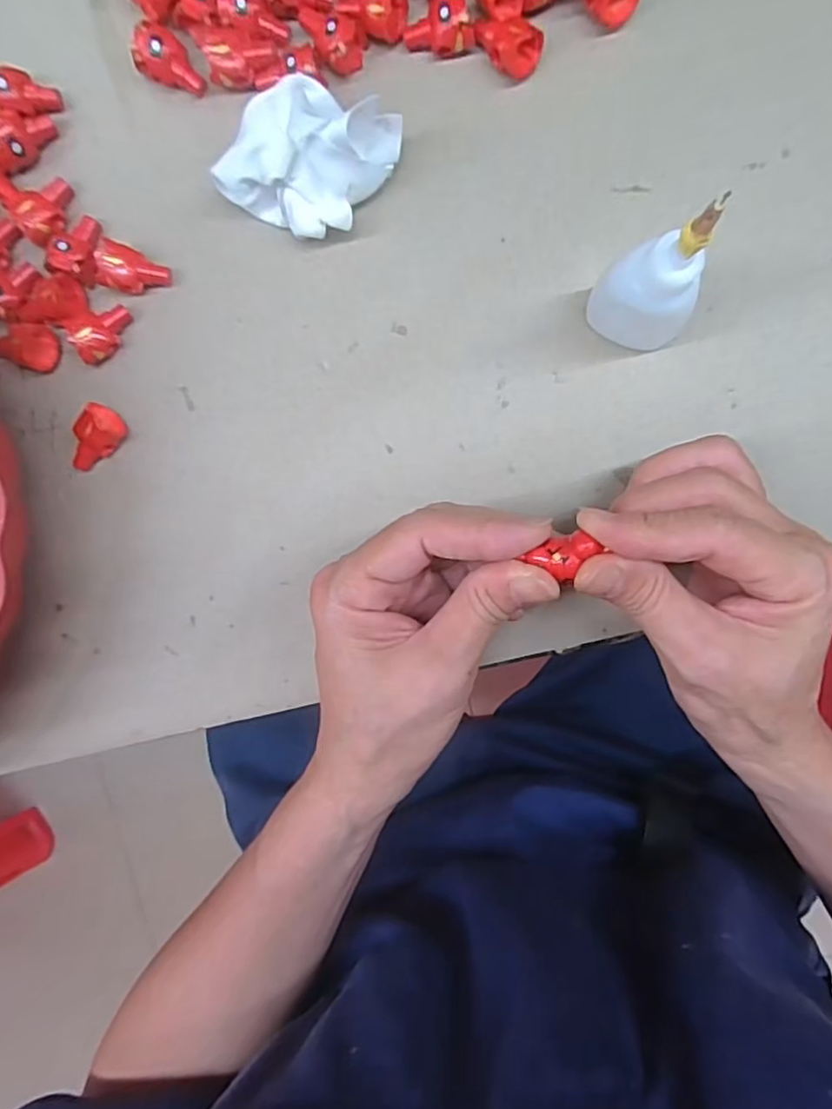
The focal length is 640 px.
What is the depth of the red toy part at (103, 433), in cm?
26.1
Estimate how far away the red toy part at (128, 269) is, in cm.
25.2
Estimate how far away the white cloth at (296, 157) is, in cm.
23.5
